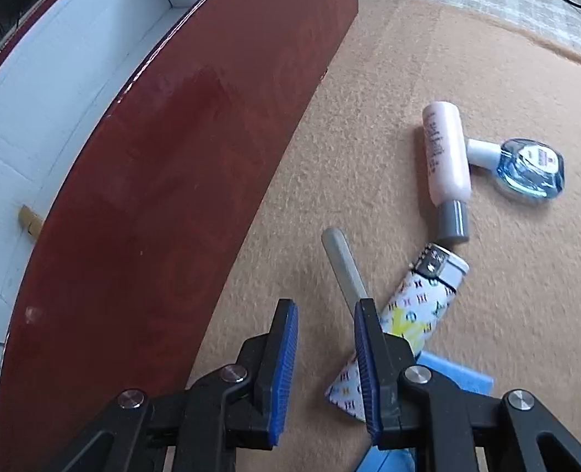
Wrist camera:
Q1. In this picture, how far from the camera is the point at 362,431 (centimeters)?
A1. 13.0 cm

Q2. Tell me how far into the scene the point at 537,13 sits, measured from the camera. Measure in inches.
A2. 7.5 in

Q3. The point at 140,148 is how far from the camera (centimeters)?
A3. 8.7 cm

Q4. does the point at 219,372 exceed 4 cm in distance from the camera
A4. yep

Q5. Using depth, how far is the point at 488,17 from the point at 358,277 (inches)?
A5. 9.2 in

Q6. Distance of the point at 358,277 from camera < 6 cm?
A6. nope

